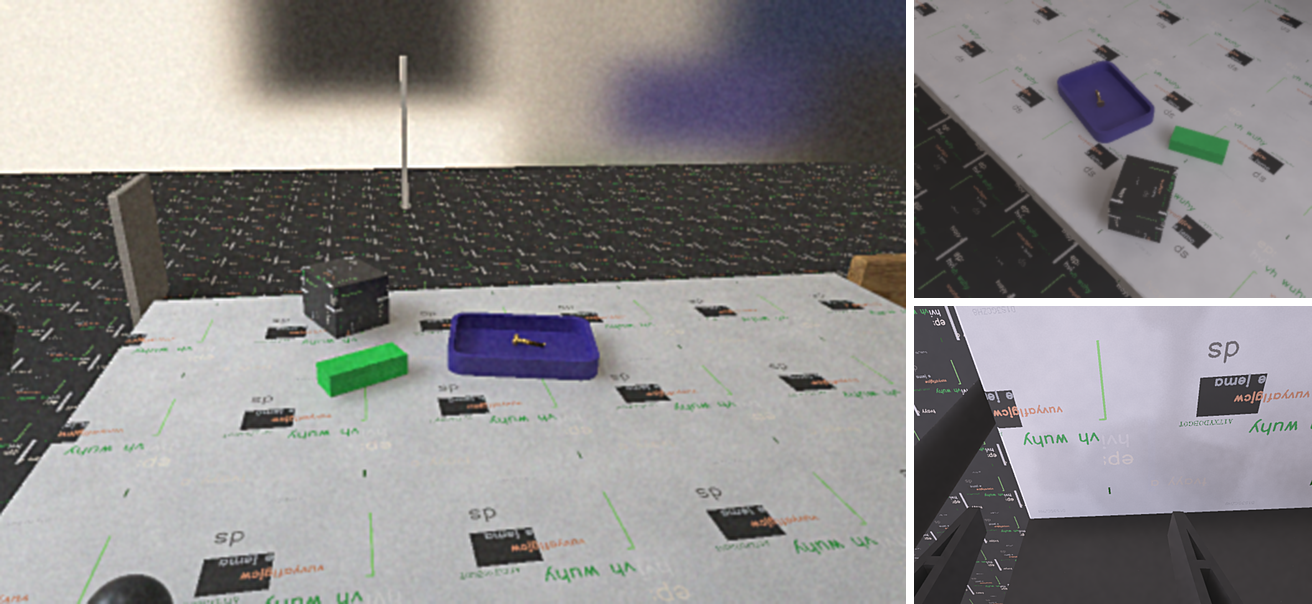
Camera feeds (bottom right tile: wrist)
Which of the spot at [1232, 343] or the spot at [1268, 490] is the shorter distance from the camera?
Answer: the spot at [1232, 343]
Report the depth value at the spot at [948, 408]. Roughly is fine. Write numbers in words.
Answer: one hundred one centimetres
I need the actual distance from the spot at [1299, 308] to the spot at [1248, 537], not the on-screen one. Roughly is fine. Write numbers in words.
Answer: eighteen centimetres
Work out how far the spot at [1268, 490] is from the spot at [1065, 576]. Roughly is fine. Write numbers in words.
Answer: eighteen centimetres
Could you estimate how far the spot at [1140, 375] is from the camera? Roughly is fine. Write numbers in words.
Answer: eighteen centimetres
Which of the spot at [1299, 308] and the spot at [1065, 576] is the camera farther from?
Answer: the spot at [1065, 576]
